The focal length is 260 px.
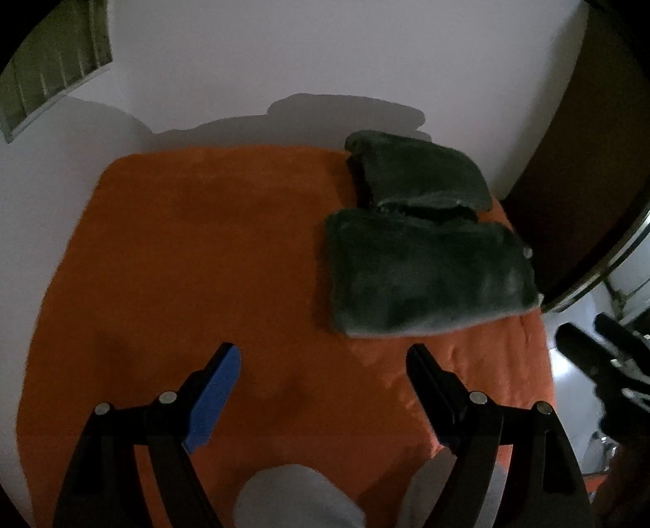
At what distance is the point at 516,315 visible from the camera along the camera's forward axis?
535 millimetres

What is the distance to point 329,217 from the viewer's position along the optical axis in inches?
24.51

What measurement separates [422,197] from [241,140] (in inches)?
29.60

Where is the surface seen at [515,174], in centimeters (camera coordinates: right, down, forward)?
(105.3, -50.6, 105.1)

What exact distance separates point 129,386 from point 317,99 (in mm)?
1040

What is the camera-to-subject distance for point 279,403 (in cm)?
40.2

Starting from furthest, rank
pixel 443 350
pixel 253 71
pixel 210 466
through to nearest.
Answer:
1. pixel 253 71
2. pixel 443 350
3. pixel 210 466

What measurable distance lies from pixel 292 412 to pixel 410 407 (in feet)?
0.741

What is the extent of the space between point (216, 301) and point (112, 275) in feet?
1.087

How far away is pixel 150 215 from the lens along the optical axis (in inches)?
24.02

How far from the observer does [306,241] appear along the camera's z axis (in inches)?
23.88

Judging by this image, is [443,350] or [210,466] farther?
[443,350]

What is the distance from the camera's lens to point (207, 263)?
0.545 metres

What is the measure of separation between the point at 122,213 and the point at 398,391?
0.904 m

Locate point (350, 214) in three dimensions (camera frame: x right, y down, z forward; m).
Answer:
(0.060, -0.118, 0.601)

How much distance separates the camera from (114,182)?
2.277 feet

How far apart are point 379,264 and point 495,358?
368 millimetres

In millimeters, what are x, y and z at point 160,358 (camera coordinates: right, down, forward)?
(-335, 190, 412)

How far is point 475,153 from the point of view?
3.230ft

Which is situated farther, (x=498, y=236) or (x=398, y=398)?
(x=498, y=236)

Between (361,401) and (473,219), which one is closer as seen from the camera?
(361,401)

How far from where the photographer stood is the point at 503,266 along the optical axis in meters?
0.550

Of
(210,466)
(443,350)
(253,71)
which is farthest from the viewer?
(253,71)
